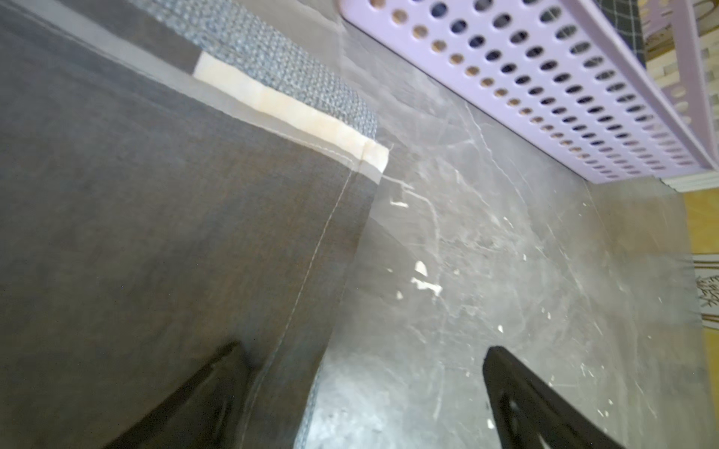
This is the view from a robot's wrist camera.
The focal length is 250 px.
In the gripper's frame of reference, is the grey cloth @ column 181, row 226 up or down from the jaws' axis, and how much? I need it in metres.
Shift 0.043 metres up.

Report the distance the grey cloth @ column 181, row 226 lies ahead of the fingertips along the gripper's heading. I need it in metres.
Close to 0.020 metres.

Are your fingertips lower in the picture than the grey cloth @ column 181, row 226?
Yes.

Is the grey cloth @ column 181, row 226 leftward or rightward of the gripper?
Left!

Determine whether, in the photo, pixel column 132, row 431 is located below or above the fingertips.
In the photo, pixel column 132, row 431 is below the fingertips.

